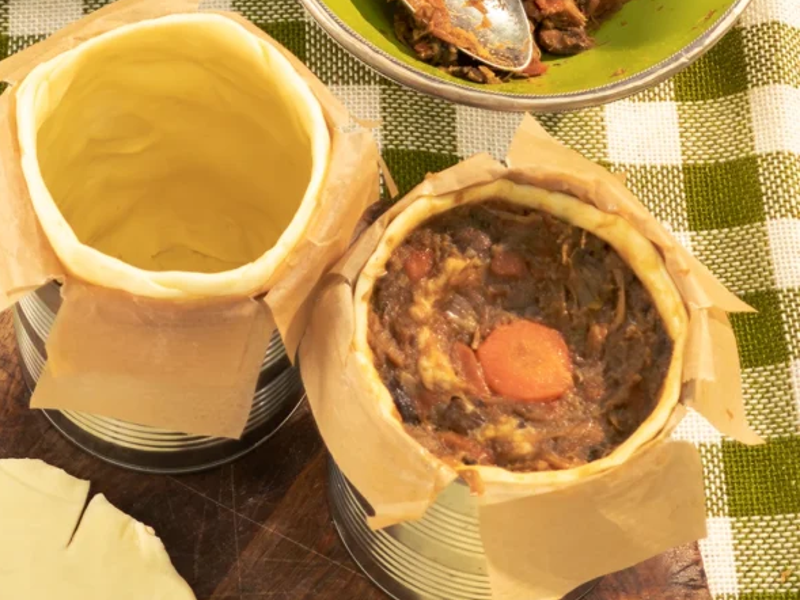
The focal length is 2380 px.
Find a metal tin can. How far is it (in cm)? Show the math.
Pixel: (148, 437)
Opposite edges: (23, 368), (270, 435)
Size in pixels = sqrt((270 - 23)^2 + (435 - 368)^2) = 256 px
Actual size: about 7.1 cm
Distance from the camera = focal length * actual size / size in pixels = 2380 * 7.1 / 256 = 66.0 cm
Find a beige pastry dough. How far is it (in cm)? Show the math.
Pixel: (173, 156)
Opposite edges: (18, 135), (323, 179)
Size in pixels = sqrt((323 - 18)^2 + (179 - 135)^2) = 308 px
Actual size: about 8.2 cm
Distance from the camera = focal length * actual size / size in pixels = 2380 * 8.2 / 308 = 63.4 cm
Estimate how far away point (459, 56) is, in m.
0.742
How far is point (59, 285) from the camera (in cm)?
58.2
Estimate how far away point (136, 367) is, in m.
0.583
